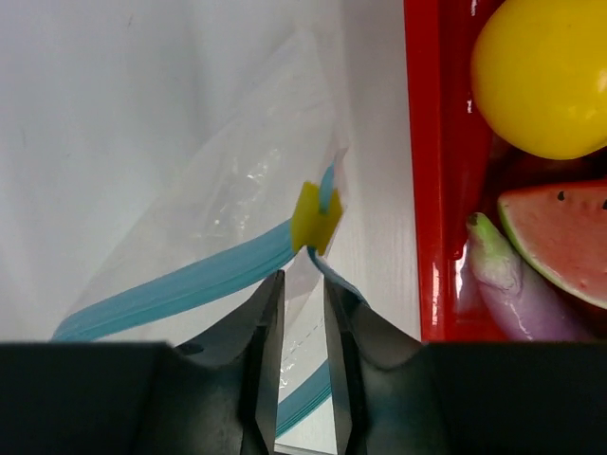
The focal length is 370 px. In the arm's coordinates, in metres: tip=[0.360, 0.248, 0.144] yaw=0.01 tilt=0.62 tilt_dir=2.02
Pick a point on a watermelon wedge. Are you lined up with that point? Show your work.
Watermelon wedge: at (555, 223)
Going straight down, the gripper lands at: (324, 249)
Error right in the picture: about 0.106 m
Error up in the picture: about 0.014 m
Picture right, in the arm's axes = (cos(yaw), sin(yaw)) = (cos(0.01), sin(0.01)) = (1.000, 0.010)
Picture up, in the arm's axes = (-sin(yaw), cos(yaw)) = (-0.010, 1.000)
Move = error right * picture right + error up * picture up = 0.106 * (1.000, 0.010) + 0.014 * (-0.010, 1.000) = (0.106, 0.015) m
Target = tip + move = (0.360, 0.248) + (0.106, 0.015) = (0.466, 0.263) m
Length of the move = sqrt(0.106^2 + 0.015^2) = 0.107 m
Lined up (within 0.02 m)? 0.107 >= 0.02, so no
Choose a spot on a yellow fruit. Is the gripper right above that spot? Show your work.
Yellow fruit: at (541, 49)
Going straight down, the gripper lands at: (324, 249)
Error right in the picture: about 0.081 m
Error up in the picture: about 0.086 m
Picture right, in the arm's axes = (cos(yaw), sin(yaw)) = (cos(0.01), sin(0.01)) = (1.000, 0.010)
Picture up, in the arm's axes = (-sin(yaw), cos(yaw)) = (-0.010, 1.000)
Move = error right * picture right + error up * picture up = 0.081 * (1.000, 0.010) + 0.086 * (-0.010, 1.000) = (0.080, 0.087) m
Target = tip + move = (0.360, 0.248) + (0.080, 0.087) = (0.440, 0.335) m
Length of the move = sqrt(0.080^2 + 0.087^2) = 0.118 m
Lined up (within 0.02 m)? 0.118 >= 0.02, so no
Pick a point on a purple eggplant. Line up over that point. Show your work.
Purple eggplant: at (525, 307)
Going straight down, the gripper lands at: (324, 249)
Error right in the picture: about 0.103 m
Error up in the picture: about -0.037 m
Picture right, in the arm's axes = (cos(yaw), sin(yaw)) = (cos(0.01), sin(0.01)) = (1.000, 0.010)
Picture up, in the arm's axes = (-sin(yaw), cos(yaw)) = (-0.010, 1.000)
Move = error right * picture right + error up * picture up = 0.103 * (1.000, 0.010) + (-0.037) * (-0.010, 1.000) = (0.103, -0.036) m
Target = tip + move = (0.360, 0.248) + (0.103, -0.036) = (0.463, 0.212) m
Length of the move = sqrt(0.103^2 + (-0.036)^2) = 0.109 m
Lined up before the move (within 0.02 m)? 0.109 >= 0.02, so no
